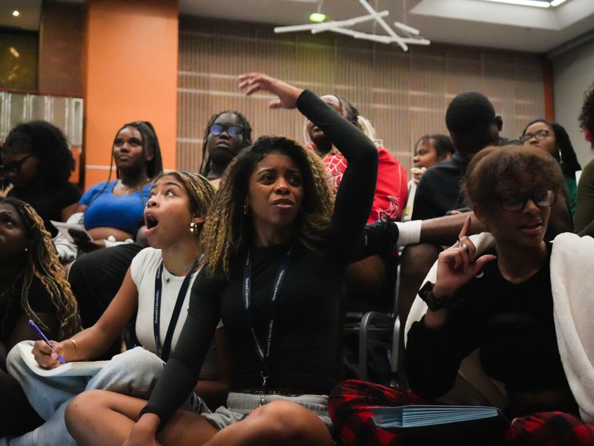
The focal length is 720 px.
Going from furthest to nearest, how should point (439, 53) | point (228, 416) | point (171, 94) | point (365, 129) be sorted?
point (439, 53) > point (171, 94) > point (365, 129) > point (228, 416)

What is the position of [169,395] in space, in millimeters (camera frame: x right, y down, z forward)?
(-327, 443, 1847)

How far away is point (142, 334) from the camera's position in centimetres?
232

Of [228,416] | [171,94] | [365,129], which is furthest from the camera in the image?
[171,94]

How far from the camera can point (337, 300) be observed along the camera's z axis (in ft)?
6.79

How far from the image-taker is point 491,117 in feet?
9.30

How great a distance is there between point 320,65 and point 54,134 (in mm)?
4141

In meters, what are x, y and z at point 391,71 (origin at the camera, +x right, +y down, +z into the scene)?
(1.08, -1.73, 8.18)

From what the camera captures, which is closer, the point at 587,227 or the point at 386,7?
the point at 587,227

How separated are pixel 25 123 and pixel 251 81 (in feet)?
8.76

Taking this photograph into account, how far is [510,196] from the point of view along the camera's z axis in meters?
1.79

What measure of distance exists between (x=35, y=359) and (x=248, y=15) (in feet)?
19.5

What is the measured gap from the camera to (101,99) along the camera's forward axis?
22.2ft

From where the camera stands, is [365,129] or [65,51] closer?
[365,129]

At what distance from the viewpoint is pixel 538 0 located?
25.3 feet

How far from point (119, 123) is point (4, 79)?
1380 mm

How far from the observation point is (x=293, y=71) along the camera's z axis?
7844 mm

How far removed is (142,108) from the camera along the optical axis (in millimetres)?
6887

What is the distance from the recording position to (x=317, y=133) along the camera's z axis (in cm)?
318

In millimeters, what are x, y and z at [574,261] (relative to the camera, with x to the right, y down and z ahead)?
(667, 92, 1731)

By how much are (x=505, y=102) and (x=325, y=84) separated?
7.32 feet

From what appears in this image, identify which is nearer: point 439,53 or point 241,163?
point 241,163

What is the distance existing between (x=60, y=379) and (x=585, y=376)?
1.43 metres
